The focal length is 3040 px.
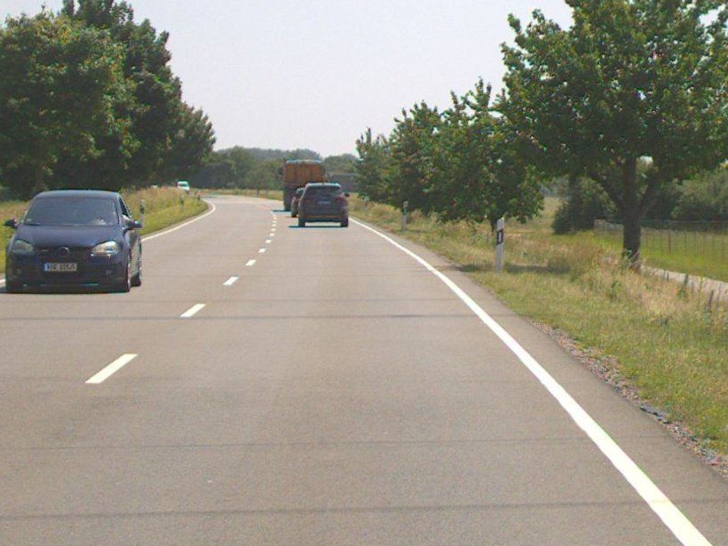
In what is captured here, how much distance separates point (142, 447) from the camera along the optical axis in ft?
57.8

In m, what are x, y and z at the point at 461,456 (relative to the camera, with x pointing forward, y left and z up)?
(17.21, -0.55, -1.03)

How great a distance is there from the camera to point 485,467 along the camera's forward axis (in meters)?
16.6

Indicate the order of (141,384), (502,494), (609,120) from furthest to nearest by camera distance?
(609,120)
(141,384)
(502,494)

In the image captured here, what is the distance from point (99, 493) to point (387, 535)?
228 centimetres

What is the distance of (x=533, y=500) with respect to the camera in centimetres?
1483

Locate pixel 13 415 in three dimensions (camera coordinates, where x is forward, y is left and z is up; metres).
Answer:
(19.84, 2.27, -0.91)

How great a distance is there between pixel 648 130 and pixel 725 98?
164 cm

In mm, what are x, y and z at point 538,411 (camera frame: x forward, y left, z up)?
(20351, -1170, -918)

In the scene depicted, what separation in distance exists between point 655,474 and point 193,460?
2.66 m

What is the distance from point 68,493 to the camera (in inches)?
594

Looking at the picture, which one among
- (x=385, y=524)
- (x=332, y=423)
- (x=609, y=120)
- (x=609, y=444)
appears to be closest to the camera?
(x=385, y=524)

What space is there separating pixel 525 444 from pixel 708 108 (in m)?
39.2

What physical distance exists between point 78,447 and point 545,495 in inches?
140

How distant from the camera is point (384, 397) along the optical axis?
71.9 ft

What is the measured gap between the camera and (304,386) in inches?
907

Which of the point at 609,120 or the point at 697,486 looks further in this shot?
the point at 609,120

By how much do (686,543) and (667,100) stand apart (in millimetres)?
44392

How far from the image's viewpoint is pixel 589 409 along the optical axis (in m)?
20.7

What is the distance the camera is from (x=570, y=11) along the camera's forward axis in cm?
5966

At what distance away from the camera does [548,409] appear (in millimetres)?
20864

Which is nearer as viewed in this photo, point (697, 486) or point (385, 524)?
point (385, 524)

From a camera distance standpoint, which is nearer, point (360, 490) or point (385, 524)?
point (385, 524)
